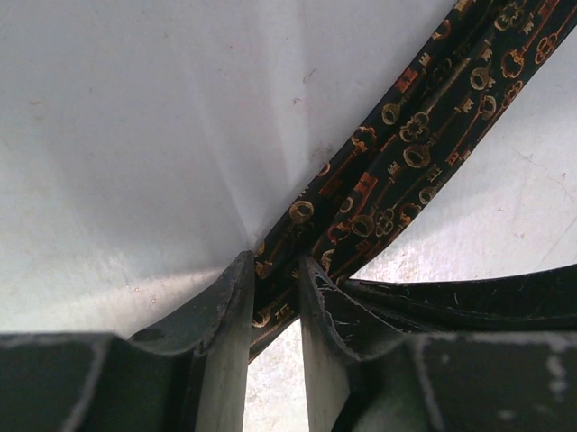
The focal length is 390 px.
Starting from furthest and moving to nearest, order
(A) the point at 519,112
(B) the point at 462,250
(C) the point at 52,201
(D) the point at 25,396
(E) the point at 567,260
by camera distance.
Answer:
(E) the point at 567,260 → (B) the point at 462,250 → (A) the point at 519,112 → (C) the point at 52,201 → (D) the point at 25,396

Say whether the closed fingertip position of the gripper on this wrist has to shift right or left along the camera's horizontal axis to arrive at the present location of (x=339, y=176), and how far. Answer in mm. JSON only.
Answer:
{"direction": "right", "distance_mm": 25}

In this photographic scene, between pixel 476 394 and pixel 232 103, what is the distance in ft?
0.345

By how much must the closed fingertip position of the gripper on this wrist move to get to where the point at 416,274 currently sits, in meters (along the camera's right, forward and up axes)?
(0.071, 0.047, -0.011)

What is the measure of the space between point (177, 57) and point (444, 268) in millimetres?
163

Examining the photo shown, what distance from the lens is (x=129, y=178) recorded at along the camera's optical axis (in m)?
0.119

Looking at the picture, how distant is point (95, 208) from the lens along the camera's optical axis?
119 mm

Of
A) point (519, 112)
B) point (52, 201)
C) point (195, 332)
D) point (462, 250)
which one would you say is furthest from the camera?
point (462, 250)

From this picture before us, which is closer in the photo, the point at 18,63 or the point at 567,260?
the point at 18,63

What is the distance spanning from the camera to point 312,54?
124 mm

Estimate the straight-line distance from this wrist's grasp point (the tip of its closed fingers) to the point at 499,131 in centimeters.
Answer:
11.6

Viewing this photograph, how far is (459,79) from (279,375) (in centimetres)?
15.3

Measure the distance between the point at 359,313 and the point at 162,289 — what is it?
3.19 inches

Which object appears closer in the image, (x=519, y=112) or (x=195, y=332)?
(x=195, y=332)

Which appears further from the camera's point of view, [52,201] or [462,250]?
[462,250]

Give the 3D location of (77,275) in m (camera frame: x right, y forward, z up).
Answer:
(-0.071, 0.127, -0.020)

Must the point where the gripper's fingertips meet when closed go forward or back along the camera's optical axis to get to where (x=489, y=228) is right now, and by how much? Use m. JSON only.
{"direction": "forward", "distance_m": 0.052}

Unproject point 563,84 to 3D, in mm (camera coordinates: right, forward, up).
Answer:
(122, 174, 59)

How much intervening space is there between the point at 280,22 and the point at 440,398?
0.108 meters

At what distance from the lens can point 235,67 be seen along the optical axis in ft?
0.383

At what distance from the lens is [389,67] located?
0.137 metres

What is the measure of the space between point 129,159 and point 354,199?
7.9 cm

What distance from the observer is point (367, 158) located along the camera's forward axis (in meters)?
0.145

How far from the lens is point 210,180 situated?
130mm

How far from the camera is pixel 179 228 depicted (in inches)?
5.27

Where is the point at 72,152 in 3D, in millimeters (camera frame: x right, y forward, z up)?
(-62, 110, 18)

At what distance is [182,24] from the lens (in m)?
0.106
